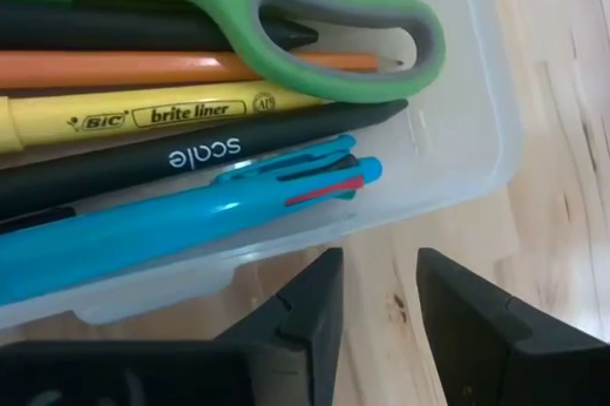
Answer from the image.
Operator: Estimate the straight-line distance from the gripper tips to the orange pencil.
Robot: 8.4cm
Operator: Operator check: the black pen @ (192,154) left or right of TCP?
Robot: Left
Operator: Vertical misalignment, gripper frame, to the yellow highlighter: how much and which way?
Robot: 4.2cm up
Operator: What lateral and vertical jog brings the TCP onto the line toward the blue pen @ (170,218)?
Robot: 5.1cm left, 2.0cm up
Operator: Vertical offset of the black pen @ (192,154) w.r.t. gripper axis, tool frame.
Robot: 3.2cm up
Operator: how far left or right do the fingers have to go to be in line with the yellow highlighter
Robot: 5.9cm left
